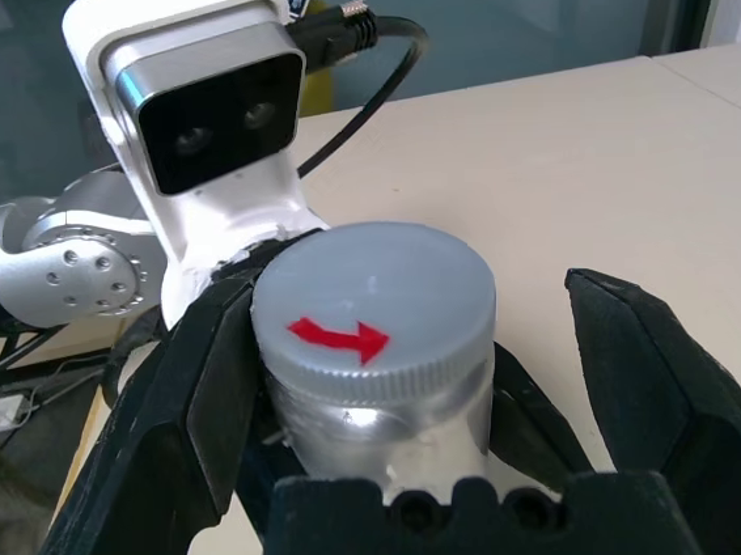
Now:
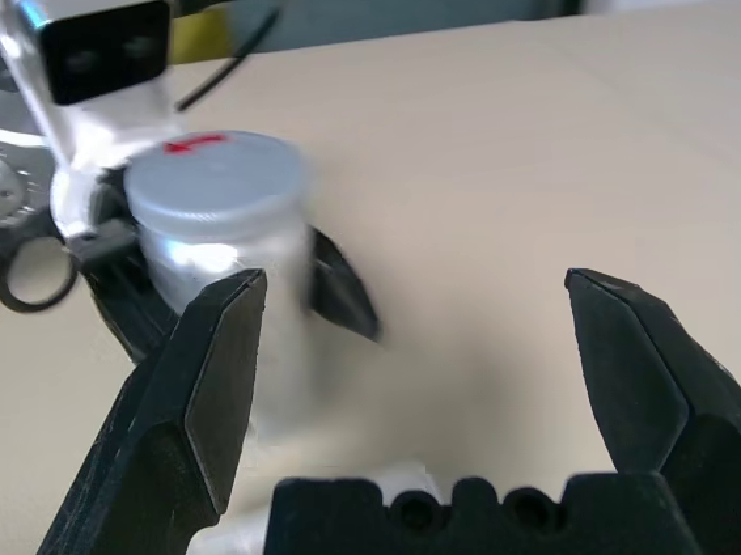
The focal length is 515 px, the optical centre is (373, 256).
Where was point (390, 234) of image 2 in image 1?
[526, 304]
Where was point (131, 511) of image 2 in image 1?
on the gripper
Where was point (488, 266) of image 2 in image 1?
hidden
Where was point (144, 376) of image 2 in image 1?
on the gripper
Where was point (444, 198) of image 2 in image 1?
[586, 258]
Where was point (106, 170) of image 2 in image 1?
[222, 264]
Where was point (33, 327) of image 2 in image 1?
hidden
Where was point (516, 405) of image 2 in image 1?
hidden
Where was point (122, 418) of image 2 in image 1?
on the gripper
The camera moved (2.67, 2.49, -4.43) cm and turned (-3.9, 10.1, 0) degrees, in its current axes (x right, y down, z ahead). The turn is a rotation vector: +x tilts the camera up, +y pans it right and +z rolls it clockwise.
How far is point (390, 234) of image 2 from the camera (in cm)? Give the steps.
Same point in image 1: (526, 304)
Lens distortion: small
With the camera's turn undone = (526, 304) rotated by (3.9, -10.1, 0) degrees = (431, 268)
Shift in x = 431 - 390 = 41 px
Pixels from centre = 431 - 373 = 58 px
Depth = (focal length * move right - pixels from centre * move ahead) / shift = (515 * 2.67 - 58 * (-4.43)) / 41 = (1375.05 - (-256.94)) / 41 = 1631.99 / 41 = 39.8 cm
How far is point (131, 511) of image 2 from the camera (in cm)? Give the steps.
Same point in image 1: it moves with the camera, so can't triangulate
Depth ~ 6.6 cm
